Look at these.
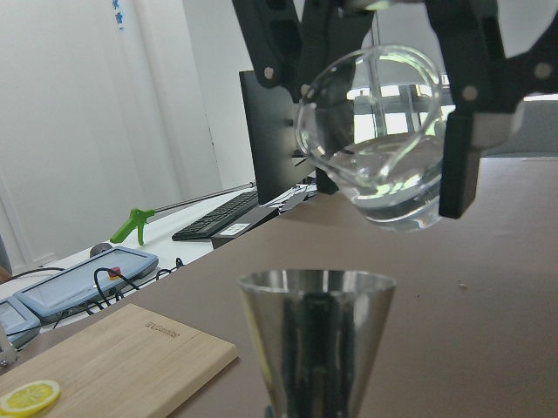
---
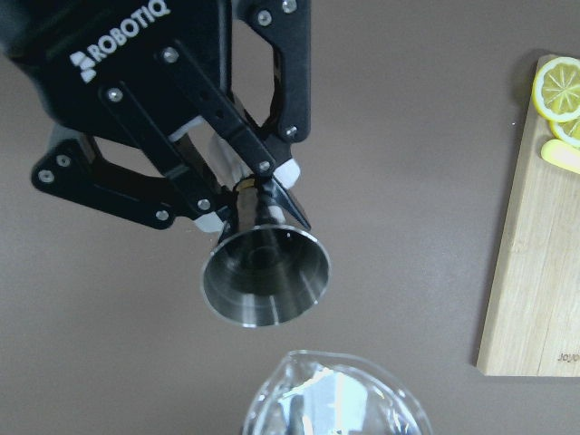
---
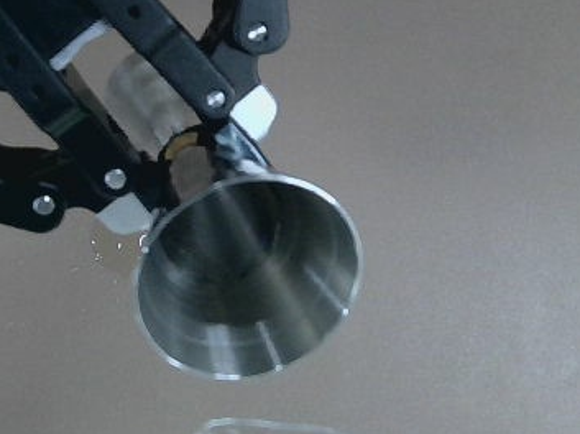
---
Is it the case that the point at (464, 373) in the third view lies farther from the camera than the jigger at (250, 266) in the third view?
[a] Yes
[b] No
a
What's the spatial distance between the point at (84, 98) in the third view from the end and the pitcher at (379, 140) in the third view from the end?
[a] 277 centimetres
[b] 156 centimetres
a
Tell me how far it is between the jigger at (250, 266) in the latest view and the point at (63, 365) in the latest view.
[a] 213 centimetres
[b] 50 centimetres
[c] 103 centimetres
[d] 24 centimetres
d
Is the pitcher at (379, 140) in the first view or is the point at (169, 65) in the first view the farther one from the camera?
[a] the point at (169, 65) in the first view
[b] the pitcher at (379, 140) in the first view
a
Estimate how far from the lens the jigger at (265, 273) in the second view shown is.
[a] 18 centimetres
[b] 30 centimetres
a
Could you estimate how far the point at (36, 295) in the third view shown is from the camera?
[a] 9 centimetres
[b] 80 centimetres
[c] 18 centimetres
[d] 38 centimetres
d
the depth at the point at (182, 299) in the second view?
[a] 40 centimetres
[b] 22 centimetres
a
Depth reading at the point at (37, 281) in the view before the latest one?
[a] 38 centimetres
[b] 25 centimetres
a
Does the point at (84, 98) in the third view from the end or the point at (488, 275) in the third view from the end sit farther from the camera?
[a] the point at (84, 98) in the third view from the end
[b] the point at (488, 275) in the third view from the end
a
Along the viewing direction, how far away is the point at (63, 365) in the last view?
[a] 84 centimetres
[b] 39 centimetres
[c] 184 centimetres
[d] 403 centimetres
b
